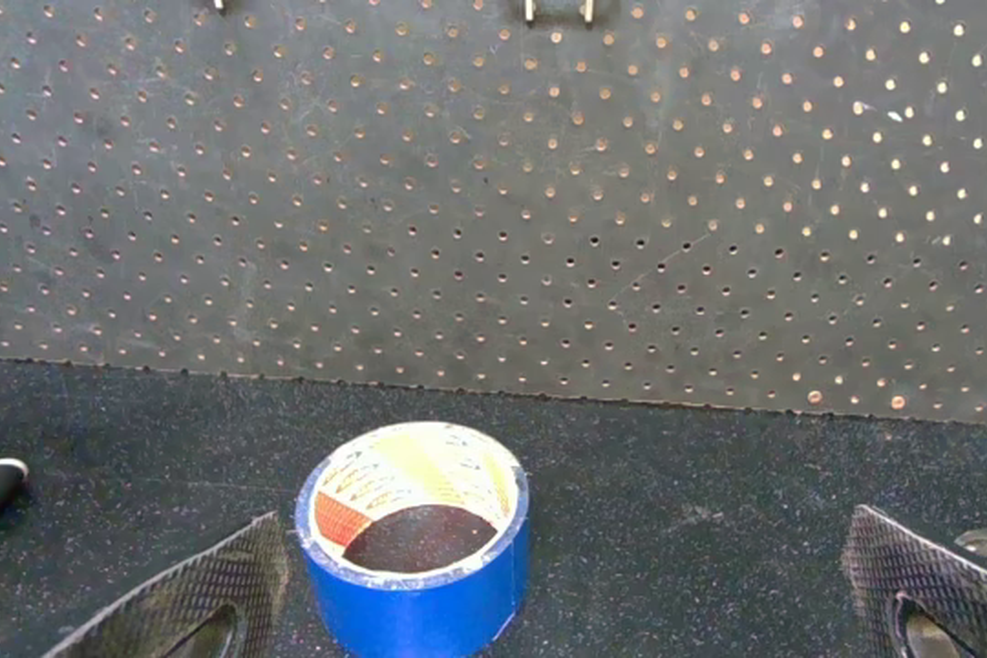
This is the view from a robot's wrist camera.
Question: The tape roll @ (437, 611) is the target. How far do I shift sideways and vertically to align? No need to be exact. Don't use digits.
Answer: left five centimetres / down twelve centimetres

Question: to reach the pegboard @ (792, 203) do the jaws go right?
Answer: yes

